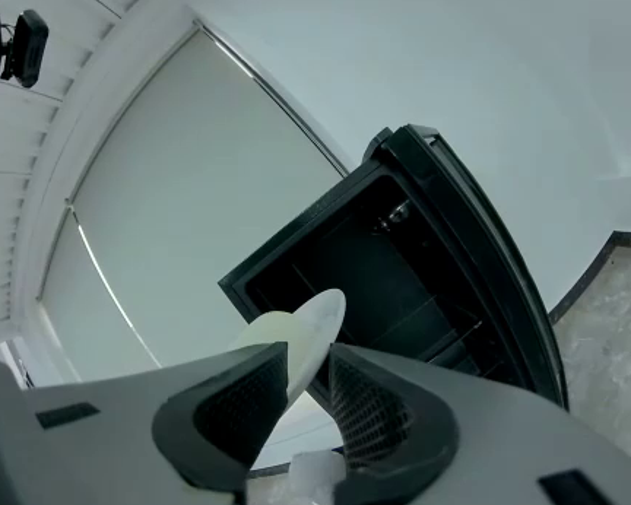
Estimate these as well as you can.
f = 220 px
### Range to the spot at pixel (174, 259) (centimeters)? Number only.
109.2

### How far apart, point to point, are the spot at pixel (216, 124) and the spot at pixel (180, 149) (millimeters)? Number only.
250

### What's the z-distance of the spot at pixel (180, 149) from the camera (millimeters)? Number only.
1008

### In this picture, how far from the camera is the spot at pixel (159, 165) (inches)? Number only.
40.6

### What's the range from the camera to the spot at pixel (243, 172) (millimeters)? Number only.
994

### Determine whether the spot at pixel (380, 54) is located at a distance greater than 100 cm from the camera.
no

